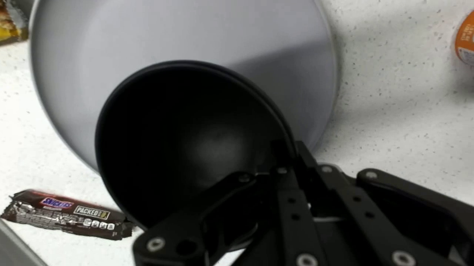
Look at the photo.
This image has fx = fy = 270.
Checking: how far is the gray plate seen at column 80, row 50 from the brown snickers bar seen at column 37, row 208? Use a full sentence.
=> Measured in 3D, the distance from the gray plate seen at column 80, row 50 to the brown snickers bar seen at column 37, row 208 is 0.190 m.
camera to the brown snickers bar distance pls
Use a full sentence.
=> Looking through the camera, the brown snickers bar is about 0.299 m away.
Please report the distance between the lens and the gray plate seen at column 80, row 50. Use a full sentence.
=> The gray plate seen at column 80, row 50 is at a depth of 0.234 m.
